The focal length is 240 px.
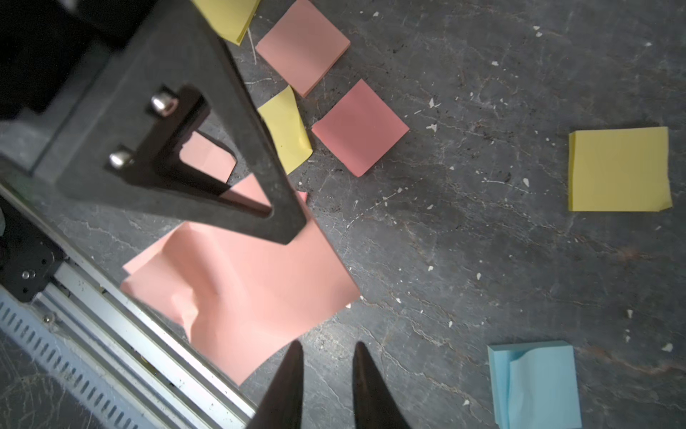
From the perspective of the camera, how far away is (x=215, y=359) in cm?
12.3

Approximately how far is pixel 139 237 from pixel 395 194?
0.302 m

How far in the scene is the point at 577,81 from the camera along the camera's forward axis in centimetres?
25.4

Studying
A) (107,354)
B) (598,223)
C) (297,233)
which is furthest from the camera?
(107,354)

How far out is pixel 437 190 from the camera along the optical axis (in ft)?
0.863

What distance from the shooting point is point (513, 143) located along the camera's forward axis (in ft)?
0.847

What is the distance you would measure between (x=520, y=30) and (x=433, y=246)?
235 mm

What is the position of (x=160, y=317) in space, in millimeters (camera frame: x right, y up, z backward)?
(-198, -112, -282)

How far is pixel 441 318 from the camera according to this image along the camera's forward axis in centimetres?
26.3

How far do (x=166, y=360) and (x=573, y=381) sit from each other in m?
0.442

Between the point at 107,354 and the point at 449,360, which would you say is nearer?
the point at 449,360

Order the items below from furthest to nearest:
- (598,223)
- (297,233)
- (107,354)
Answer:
(107,354) → (598,223) → (297,233)

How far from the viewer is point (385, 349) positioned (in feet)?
0.876

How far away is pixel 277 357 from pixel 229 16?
1.197 ft

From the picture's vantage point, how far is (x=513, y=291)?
25.8 cm

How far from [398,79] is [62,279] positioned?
0.452 metres

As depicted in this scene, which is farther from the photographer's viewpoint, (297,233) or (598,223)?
(598,223)

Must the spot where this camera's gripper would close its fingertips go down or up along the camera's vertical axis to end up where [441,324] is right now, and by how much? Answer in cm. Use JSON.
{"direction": "down", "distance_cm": 6.1}

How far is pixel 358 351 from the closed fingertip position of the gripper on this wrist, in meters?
0.014

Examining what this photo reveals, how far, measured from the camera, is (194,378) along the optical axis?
11.02 inches

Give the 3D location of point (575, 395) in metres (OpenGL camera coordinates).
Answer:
(0.252, -0.173, -0.247)

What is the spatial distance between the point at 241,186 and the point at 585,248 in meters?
0.347

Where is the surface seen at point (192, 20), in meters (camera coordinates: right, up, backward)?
(-0.035, 0.047, -0.062)

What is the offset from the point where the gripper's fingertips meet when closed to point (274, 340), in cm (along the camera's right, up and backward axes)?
(-2.9, -0.9, -2.8)

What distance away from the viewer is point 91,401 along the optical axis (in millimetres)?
284

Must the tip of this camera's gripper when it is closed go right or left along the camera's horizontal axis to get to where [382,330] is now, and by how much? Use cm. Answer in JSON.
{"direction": "right", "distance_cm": 5.7}

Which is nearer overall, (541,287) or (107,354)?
(541,287)
